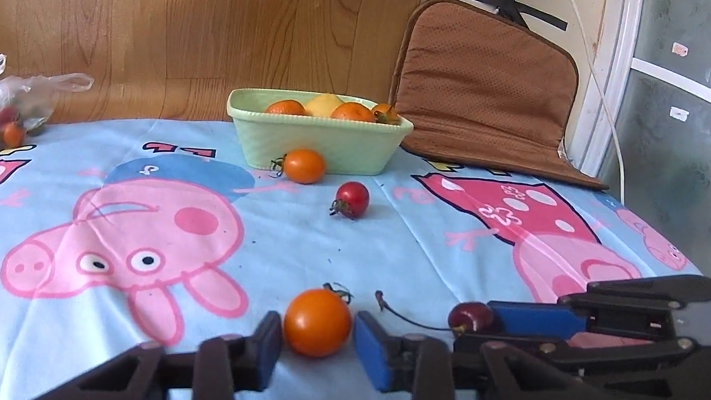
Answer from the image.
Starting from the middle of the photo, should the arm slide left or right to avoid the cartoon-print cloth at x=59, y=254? right
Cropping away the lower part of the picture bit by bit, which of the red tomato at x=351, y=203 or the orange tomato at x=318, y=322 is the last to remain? the red tomato
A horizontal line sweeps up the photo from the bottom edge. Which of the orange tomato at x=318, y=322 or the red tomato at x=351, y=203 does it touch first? the orange tomato
